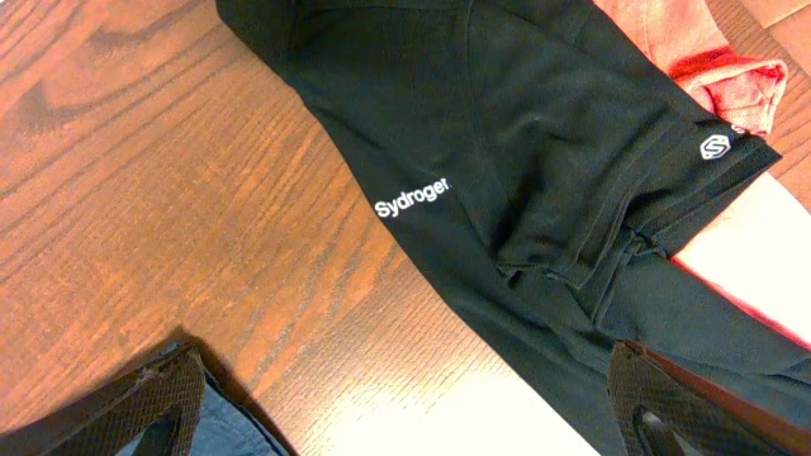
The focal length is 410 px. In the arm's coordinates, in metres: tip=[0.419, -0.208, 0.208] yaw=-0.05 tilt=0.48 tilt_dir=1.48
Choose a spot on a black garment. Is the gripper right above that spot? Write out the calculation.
Black garment: at (545, 190)
Going straight down, the gripper lands at: (396, 286)
Offset right in the picture ≈ 0.106 m
Offset up in the picture ≈ 0.070 m
Picture right, in the arm's axes = (cos(yaw), sin(yaw)) = (cos(-0.05), sin(-0.05)) = (0.999, -0.050)
Picture up, in the arm's axes = (-sin(yaw), cos(yaw)) = (0.050, 0.999)
Move = offset right · picture right + offset up · picture up = 0.106 · (0.999, -0.050) + 0.070 · (0.050, 0.999) = (0.109, 0.065) m
Target = tip + move = (0.419, -0.208) + (0.109, 0.065) = (0.528, -0.143) m
Distance to move = √(0.109² + 0.065²) = 0.127 m
Lined up (within 0.02 m)? 0.127 ≥ 0.02, so no
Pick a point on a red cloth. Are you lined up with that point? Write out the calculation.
Red cloth: at (741, 82)
Going straight down, the gripper lands at: (396, 286)
Offset right in the picture ≈ 0.244 m
Offset up in the picture ≈ 0.148 m
Picture right, in the arm's axes = (cos(yaw), sin(yaw)) = (cos(-0.05), sin(-0.05)) = (0.999, -0.050)
Picture up, in the arm's axes = (-sin(yaw), cos(yaw)) = (0.050, 0.999)
Move = offset right · picture right + offset up · picture up = 0.244 · (0.999, -0.050) + 0.148 · (0.050, 0.999) = (0.251, 0.136) m
Target = tip + move = (0.419, -0.208) + (0.251, 0.136) = (0.670, -0.072) m
Distance to move = √(0.251² + 0.136²) = 0.285 m
Lined up (within 0.02 m)? 0.285 ≥ 0.02, so no
